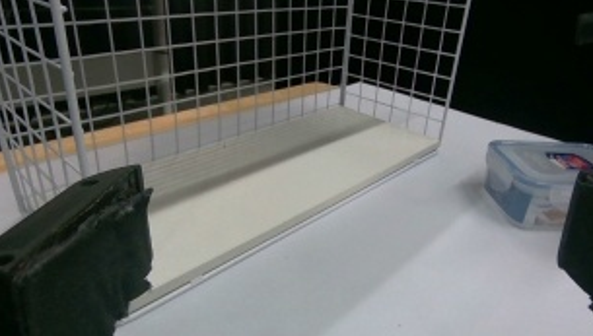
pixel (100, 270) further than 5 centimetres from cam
yes
